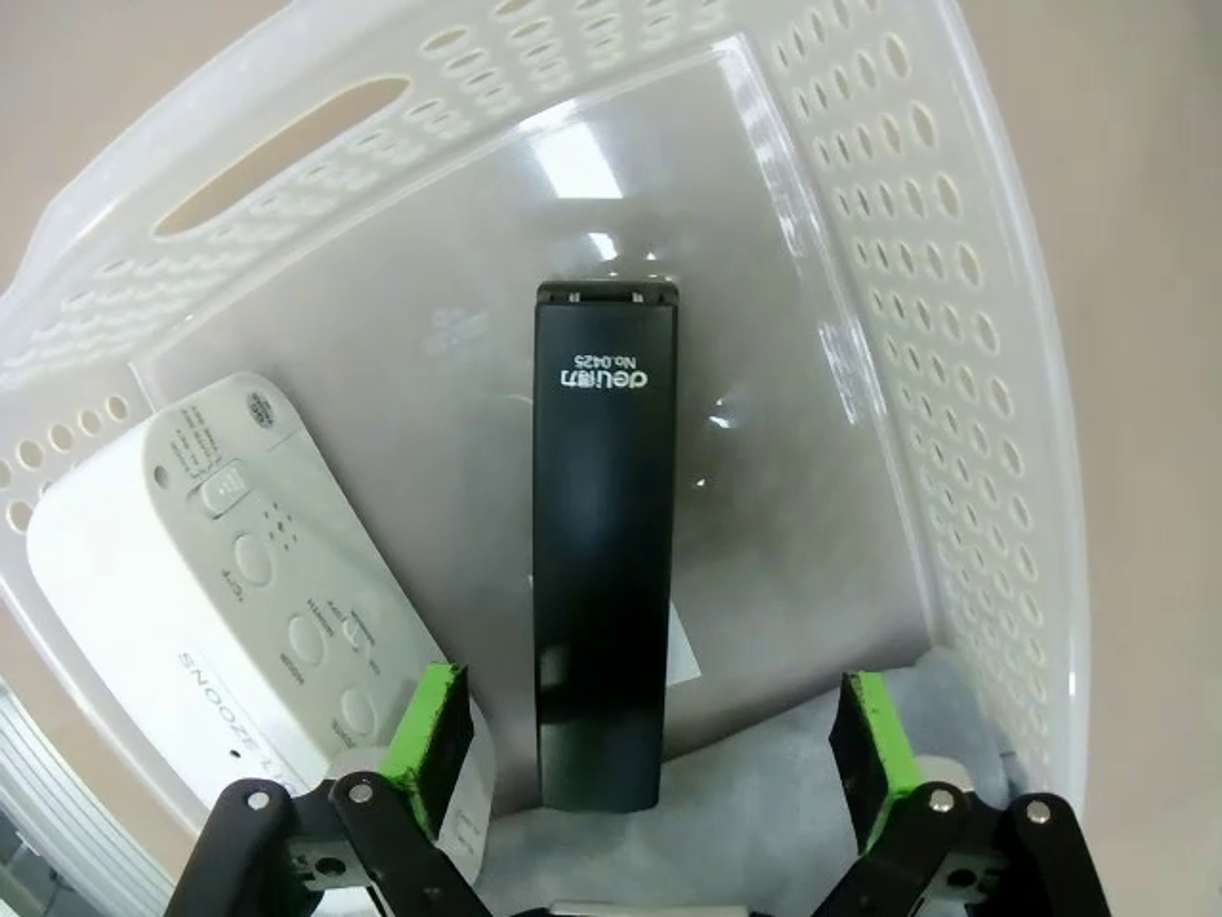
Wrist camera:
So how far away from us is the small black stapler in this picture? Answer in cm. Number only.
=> 14.3
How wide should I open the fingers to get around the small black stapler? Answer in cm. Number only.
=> 2.9
